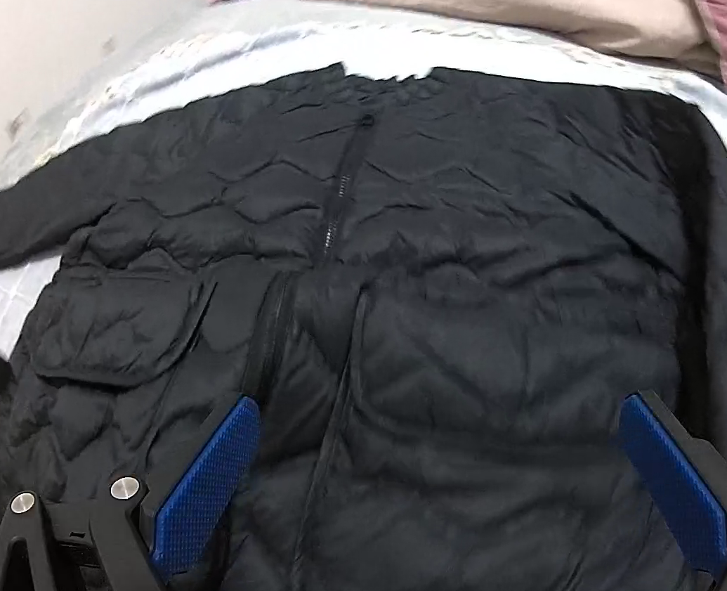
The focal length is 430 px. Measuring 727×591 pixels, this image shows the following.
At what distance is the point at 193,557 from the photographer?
0.246ft

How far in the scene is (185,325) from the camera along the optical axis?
26.5cm

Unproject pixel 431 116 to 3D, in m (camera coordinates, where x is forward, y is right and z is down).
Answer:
(0.447, 0.071, -0.198)

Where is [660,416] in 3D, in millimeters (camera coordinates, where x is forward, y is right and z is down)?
(82, 68, 30)

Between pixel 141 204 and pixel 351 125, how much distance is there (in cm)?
23.6

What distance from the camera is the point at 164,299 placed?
0.277 metres

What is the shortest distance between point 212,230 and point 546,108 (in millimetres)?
362

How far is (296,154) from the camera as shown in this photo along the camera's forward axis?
0.414 metres

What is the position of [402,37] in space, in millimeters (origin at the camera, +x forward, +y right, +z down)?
(635, 51, -431)

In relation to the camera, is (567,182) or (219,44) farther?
(219,44)

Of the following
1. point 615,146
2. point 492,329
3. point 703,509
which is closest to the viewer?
point 703,509

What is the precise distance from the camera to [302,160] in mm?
411

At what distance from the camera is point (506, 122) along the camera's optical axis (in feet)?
1.373

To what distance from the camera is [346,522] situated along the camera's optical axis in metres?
0.183

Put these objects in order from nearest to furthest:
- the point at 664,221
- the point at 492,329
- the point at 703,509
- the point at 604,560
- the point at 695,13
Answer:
the point at 703,509
the point at 604,560
the point at 492,329
the point at 664,221
the point at 695,13

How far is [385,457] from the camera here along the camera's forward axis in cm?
20.8

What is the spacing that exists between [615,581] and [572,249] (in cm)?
24.9

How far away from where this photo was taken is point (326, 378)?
241 millimetres

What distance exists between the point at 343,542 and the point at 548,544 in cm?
9.4

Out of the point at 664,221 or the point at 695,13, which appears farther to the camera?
the point at 695,13

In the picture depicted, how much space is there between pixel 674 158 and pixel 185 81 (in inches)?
26.93

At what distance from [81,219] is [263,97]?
0.255 meters

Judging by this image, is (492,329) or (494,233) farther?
(494,233)
